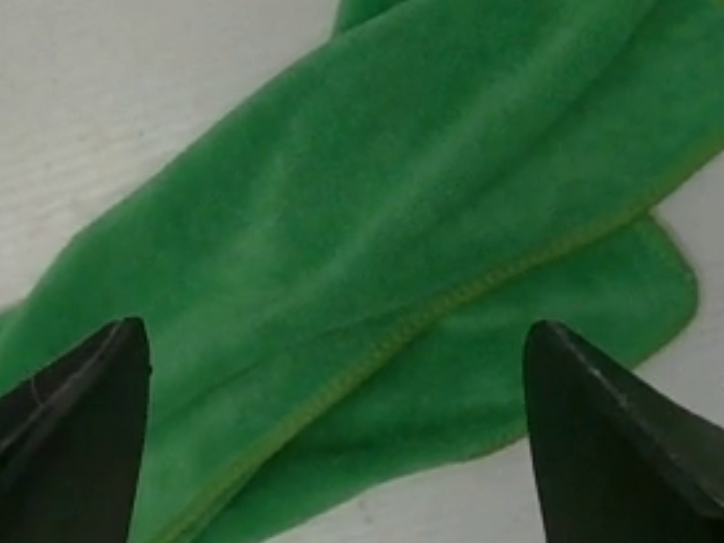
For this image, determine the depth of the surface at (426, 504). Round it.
31cm
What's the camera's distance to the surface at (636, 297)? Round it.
28cm
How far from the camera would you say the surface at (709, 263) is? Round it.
28cm
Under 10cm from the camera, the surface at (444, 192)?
no
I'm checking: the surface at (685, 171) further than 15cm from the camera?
yes
